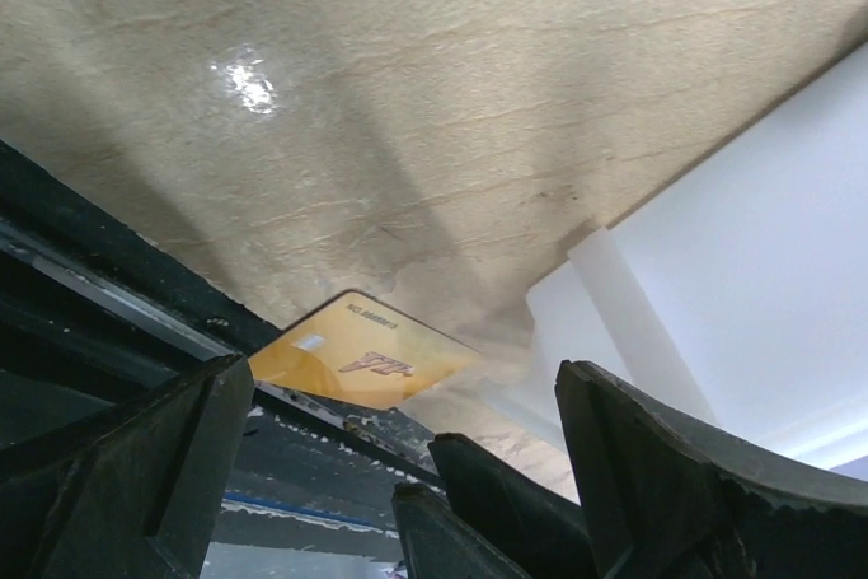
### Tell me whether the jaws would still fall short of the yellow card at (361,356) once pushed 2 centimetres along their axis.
yep

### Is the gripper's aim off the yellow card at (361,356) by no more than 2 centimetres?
nope

